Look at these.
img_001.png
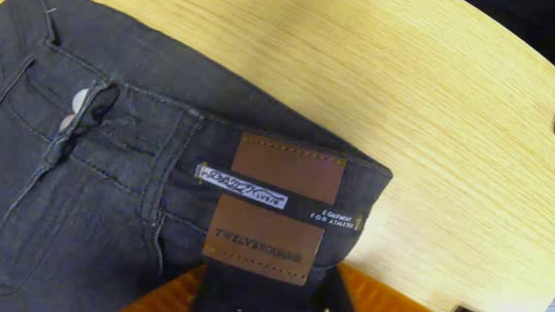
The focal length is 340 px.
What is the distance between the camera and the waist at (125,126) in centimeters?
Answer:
15.4 cm.
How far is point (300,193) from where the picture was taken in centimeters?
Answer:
13.6 cm.
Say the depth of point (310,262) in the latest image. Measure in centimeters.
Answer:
13.3 cm.
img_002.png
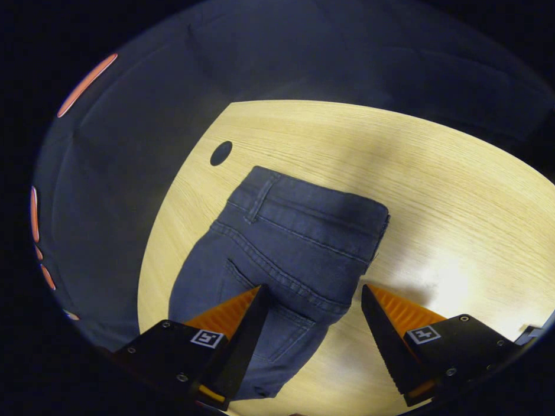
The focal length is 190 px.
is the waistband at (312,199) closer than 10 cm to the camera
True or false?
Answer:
False.
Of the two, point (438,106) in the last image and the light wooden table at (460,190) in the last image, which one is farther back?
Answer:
Point (438,106) in the last image.
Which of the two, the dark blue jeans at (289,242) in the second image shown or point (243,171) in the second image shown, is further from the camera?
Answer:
Point (243,171) in the second image shown.
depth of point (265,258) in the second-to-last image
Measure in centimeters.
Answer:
13.3 cm.
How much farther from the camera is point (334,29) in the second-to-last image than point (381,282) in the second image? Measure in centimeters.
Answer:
4.3 cm.
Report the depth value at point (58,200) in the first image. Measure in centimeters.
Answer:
14.5 cm.
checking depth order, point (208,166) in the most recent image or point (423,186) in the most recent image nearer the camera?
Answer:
Point (423,186) in the most recent image.
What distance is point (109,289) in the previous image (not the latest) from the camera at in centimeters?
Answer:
13.7 cm.
